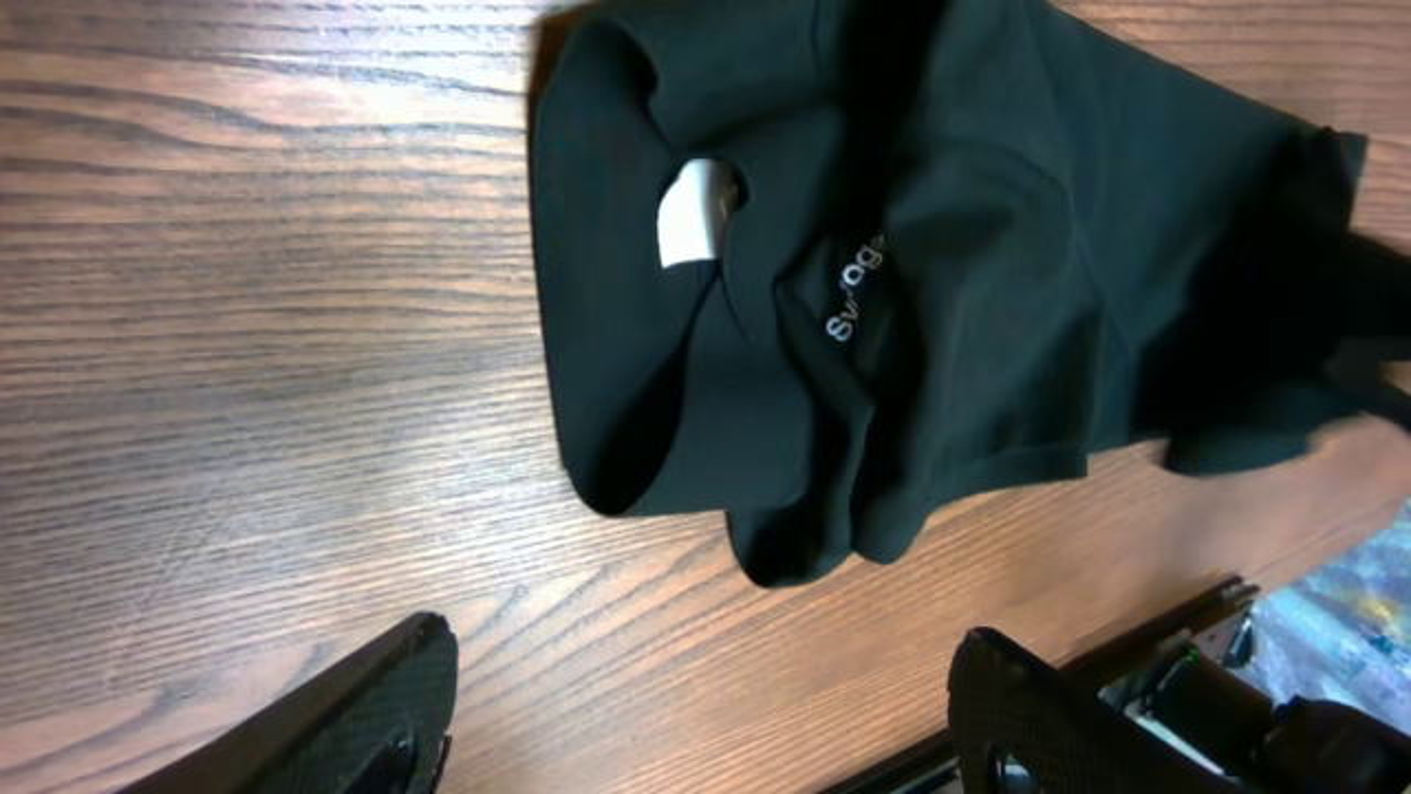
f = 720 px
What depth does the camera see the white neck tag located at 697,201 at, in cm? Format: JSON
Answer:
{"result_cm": 22.1}
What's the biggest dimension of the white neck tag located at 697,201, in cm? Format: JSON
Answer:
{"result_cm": 3.2}
